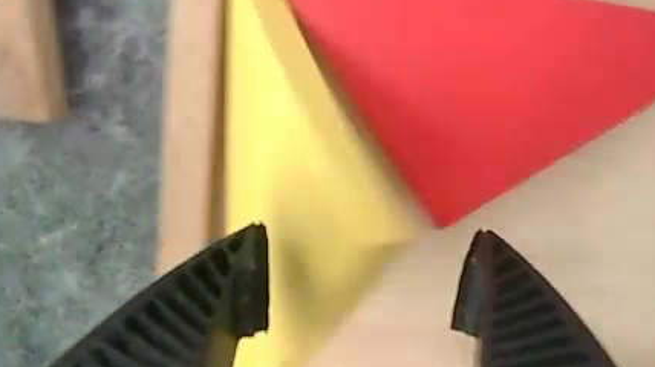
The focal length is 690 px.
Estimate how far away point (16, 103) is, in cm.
14.7
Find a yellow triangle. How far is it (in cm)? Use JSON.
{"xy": [286, 178], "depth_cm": 12.6}
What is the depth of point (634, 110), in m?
0.13
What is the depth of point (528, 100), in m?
0.13
